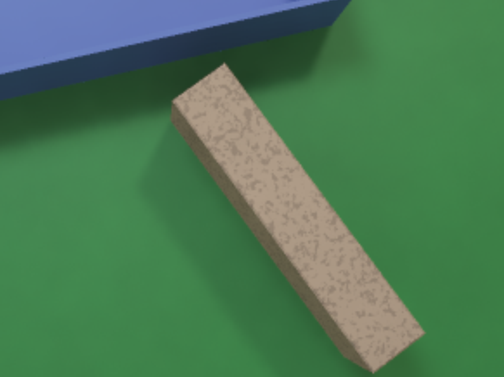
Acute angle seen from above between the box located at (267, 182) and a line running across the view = 53 deg
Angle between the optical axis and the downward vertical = 8 deg
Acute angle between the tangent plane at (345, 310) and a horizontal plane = 0 deg
